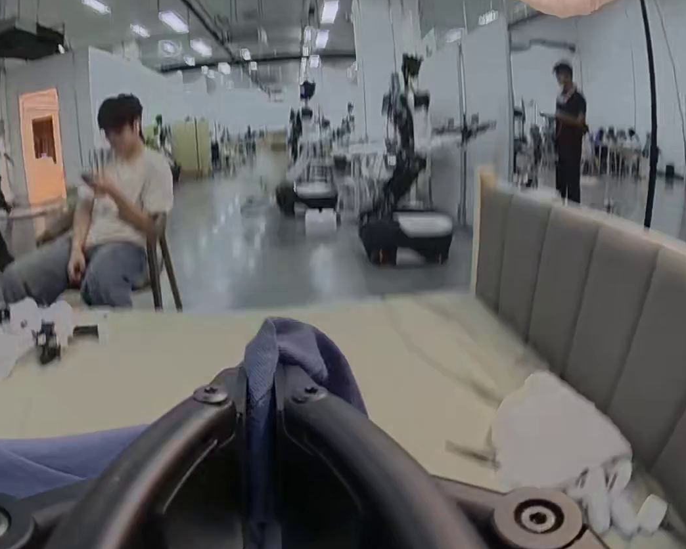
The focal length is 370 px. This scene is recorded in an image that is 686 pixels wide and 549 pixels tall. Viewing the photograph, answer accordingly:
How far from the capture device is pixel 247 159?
7.284m

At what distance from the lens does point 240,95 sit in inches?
279.24

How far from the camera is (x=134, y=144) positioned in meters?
1.473

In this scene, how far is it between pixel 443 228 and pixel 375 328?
6.182 feet

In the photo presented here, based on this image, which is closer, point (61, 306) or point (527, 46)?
point (61, 306)

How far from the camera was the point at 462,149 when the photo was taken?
3.406 meters

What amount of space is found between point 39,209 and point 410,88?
259.05 inches

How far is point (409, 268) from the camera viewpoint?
2773 mm

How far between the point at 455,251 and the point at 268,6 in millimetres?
7410

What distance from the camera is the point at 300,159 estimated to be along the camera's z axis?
4131mm

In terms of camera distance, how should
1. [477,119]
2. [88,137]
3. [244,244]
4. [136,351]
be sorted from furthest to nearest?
[88,137] > [244,244] > [477,119] > [136,351]

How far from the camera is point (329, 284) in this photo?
2574mm

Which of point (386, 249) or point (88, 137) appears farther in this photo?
point (88, 137)

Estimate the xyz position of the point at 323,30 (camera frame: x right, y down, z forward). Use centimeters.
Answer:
(-21.8, -498.0, 658.6)

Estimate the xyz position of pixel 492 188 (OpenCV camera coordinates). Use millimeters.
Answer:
(446, -233, 1035)

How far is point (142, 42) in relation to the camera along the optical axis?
235.99 inches

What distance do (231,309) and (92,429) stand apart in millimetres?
1673

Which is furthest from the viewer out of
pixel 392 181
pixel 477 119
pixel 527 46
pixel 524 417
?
pixel 527 46

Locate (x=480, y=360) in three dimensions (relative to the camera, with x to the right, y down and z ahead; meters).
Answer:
(0.333, 0.212, 0.870)

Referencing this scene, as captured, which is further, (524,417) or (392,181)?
(392,181)

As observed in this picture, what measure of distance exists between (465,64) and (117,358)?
343.3 cm

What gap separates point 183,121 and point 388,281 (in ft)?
20.740

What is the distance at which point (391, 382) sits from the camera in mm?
823
